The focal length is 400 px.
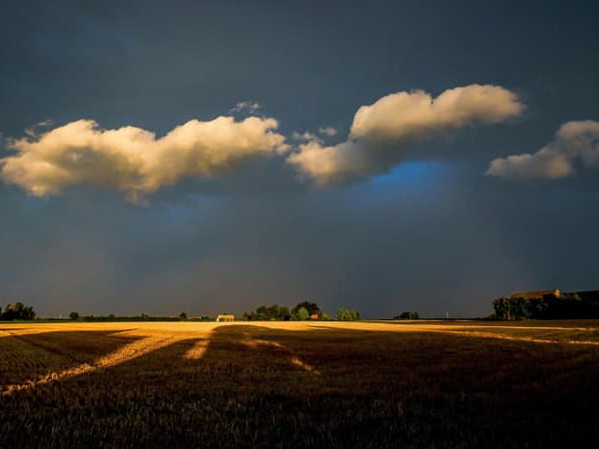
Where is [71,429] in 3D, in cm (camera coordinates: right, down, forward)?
(-407, 367, 711)

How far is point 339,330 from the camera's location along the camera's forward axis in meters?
52.9

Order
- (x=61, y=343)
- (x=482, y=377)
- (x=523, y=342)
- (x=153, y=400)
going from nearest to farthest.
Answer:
(x=153, y=400) → (x=482, y=377) → (x=523, y=342) → (x=61, y=343)

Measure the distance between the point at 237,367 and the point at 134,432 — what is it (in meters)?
8.98

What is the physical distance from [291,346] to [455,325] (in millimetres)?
49405

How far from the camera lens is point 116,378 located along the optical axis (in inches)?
516

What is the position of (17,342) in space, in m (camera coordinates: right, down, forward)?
(-22.88, 9.65, 32.25)

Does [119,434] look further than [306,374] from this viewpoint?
No

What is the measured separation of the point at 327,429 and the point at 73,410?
18.9ft

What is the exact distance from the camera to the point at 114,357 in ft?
66.5

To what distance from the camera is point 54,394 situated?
10596mm

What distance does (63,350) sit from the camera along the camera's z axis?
80.7 feet

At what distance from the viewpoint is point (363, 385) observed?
1115 cm

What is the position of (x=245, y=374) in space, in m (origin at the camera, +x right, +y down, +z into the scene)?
(-1.86, 5.13, 13.69)

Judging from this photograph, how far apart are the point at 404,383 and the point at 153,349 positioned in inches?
710

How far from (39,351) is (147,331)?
27.8 metres

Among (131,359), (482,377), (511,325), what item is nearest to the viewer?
(482,377)

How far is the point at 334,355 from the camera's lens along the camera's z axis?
19768mm

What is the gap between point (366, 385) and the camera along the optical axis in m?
11.1

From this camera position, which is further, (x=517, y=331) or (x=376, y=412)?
(x=517, y=331)

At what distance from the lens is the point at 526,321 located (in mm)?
75192

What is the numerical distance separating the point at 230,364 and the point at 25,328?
6581cm

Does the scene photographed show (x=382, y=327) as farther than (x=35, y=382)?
Yes
